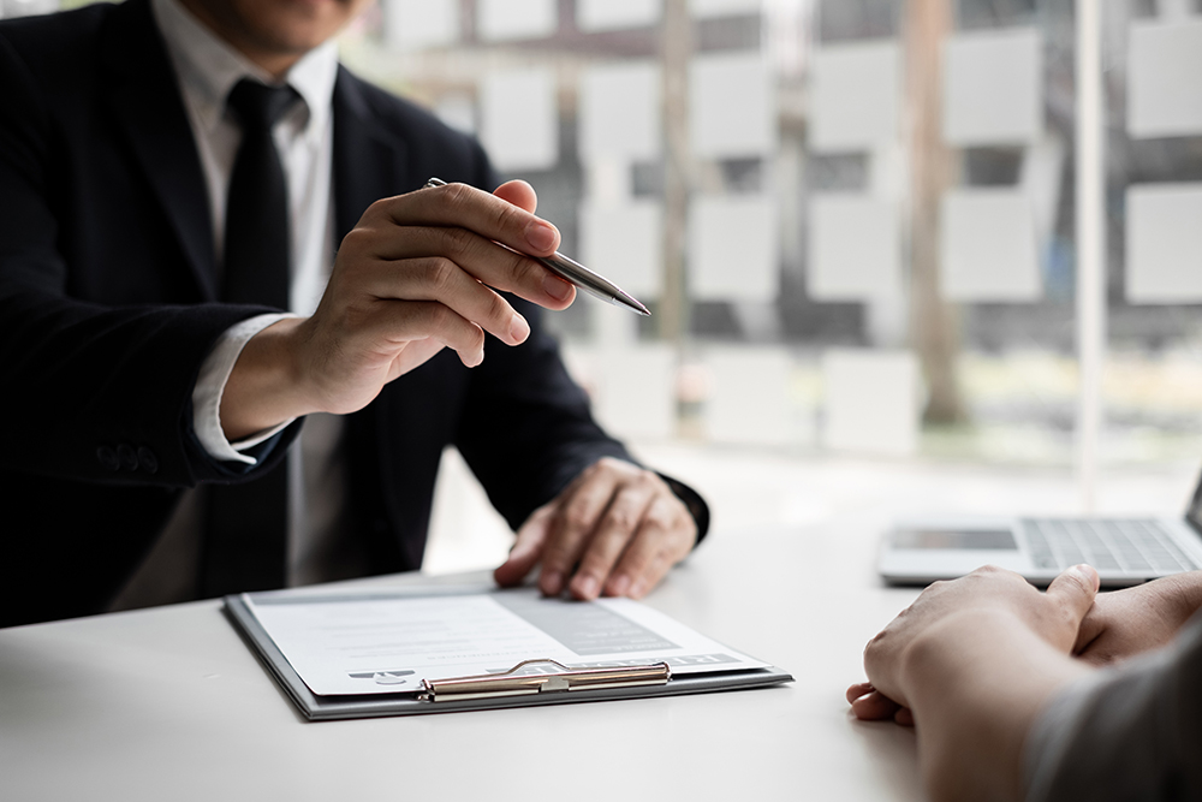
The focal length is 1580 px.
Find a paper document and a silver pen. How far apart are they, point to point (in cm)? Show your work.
Paper document: at (469, 639), depth ≈ 81.1 cm
Silver pen: at (577, 274), depth ≈ 76.0 cm
Difference in the image plane ≈ 19.1 cm
Depth difference = 81.1 − 76.0 = 5.1 cm
Straight-line distance = √(difference in the image plane² + depth difference²) = √(19.1² + 5.1²) = 19.8 cm
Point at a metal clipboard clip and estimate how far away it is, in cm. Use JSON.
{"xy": [542, 682], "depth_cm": 72.6}
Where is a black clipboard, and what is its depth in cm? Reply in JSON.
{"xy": [488, 701], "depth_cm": 72.0}
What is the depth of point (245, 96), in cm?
119.6
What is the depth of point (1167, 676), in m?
0.497
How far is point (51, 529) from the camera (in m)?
1.119
